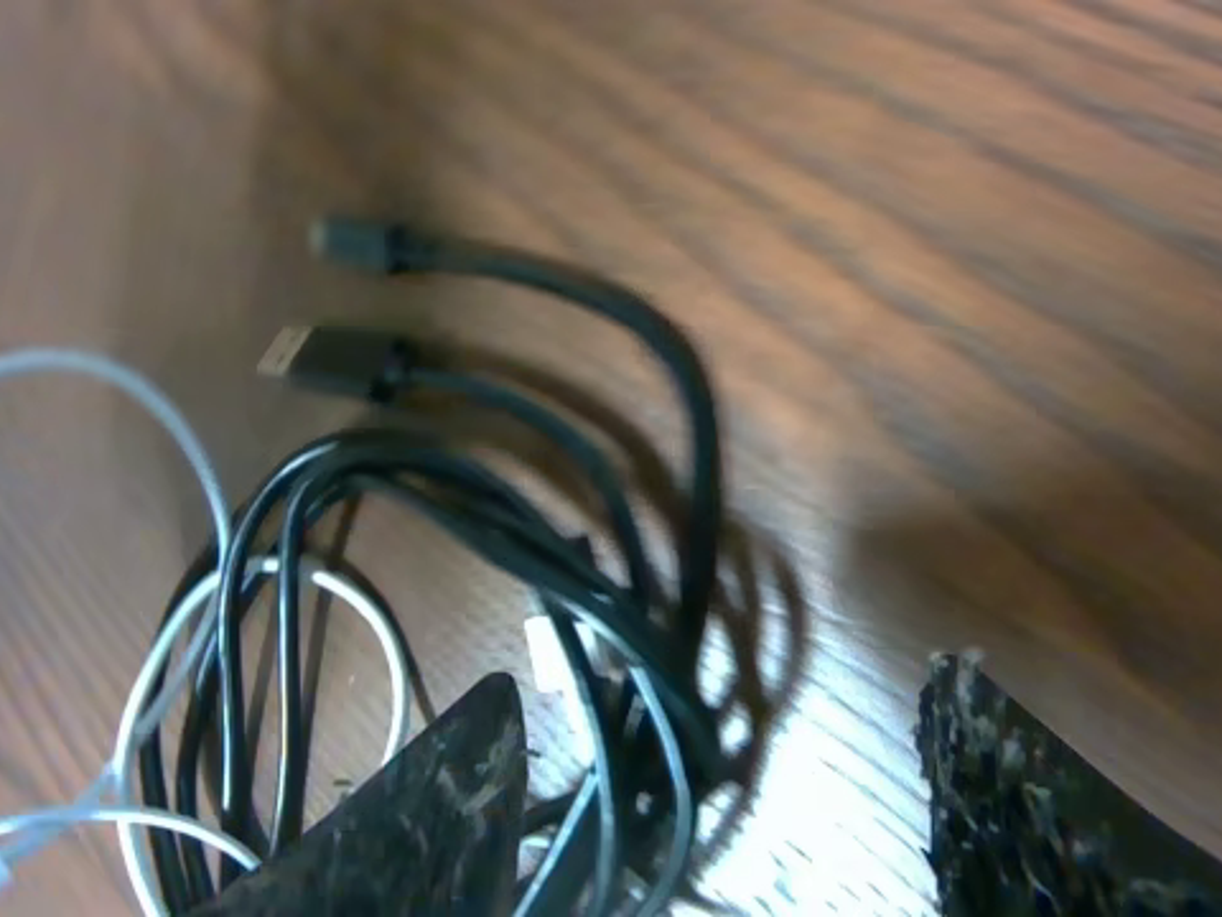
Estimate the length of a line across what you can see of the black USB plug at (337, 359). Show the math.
True size: about 1.6 cm
Edges: (331, 393), (343, 328)
Size in the image = sqrt((343 - 331)^2 + (393 - 328)^2) = 66 px
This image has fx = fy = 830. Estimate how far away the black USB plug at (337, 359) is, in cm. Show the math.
Depth = focal length * true size / size in the image = 830 * 1.6 / 66 = 20.1 cm
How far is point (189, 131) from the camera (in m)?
0.22
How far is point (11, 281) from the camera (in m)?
0.25
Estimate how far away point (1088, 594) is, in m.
0.12
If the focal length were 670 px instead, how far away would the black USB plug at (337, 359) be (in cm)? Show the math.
Depth = focal length * true size / size in the image = 670 * 1.6 / 66 = 16.2 cm
